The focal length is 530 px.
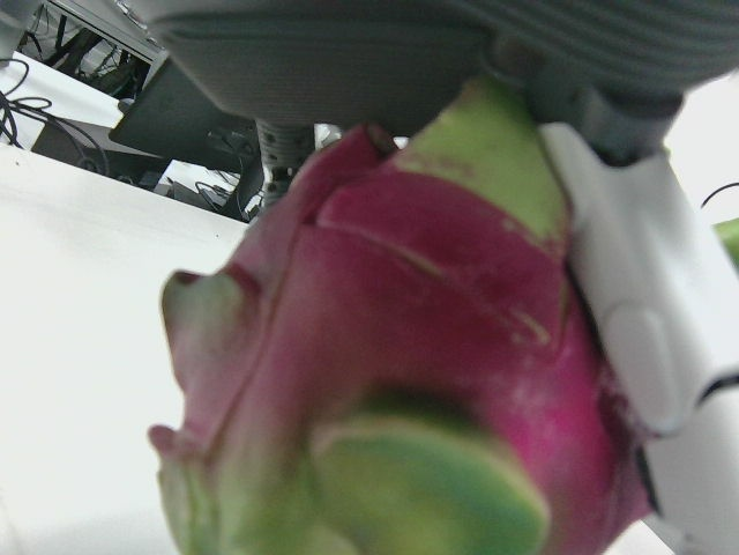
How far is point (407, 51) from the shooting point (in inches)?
3.14

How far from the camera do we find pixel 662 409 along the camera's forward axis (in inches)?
2.74

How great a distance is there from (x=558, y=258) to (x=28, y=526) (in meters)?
0.346

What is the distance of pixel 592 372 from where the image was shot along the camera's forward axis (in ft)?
0.254

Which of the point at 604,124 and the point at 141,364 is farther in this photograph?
the point at 141,364

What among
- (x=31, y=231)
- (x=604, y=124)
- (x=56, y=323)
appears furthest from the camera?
(x=31, y=231)

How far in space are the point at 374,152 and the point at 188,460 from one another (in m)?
0.058

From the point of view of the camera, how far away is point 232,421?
0.273 ft

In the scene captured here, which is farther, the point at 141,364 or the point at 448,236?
the point at 141,364

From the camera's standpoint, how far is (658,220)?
72 millimetres

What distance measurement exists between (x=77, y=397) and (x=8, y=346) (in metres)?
0.063

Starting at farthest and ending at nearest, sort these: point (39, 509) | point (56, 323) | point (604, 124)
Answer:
point (56, 323), point (39, 509), point (604, 124)

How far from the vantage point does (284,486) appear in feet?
0.258

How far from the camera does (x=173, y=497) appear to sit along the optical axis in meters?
0.088

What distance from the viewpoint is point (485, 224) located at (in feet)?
0.242

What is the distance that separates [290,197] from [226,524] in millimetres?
52

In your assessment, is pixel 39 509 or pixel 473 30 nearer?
pixel 473 30

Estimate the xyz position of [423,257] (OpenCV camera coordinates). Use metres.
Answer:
(0.007, -0.002, 0.073)

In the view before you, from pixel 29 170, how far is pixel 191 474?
0.672 metres

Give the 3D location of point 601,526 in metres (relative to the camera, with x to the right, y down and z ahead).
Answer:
(0.034, 0.037, 0.079)

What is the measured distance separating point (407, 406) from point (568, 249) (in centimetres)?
3.3

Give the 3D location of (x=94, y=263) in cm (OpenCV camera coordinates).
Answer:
(-29.1, -1.3, 55.9)

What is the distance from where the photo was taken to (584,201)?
0.075 m
